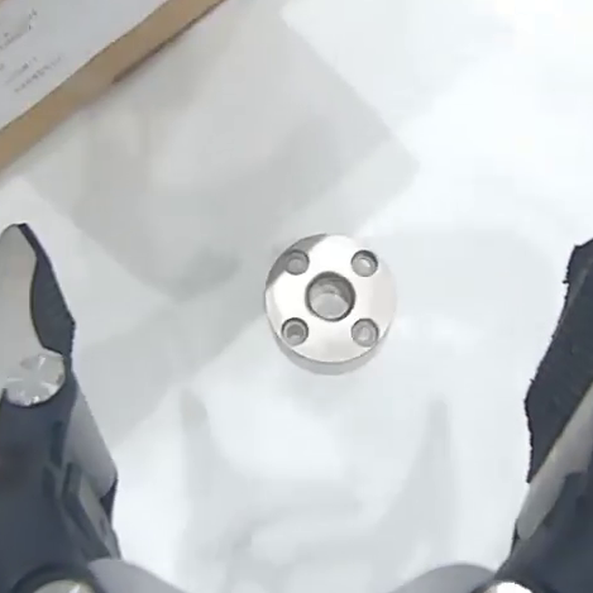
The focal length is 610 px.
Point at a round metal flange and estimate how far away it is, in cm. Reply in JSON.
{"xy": [329, 290], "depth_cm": 26.7}
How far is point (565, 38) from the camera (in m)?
0.314
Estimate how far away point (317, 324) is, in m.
0.257
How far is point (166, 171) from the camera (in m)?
0.298
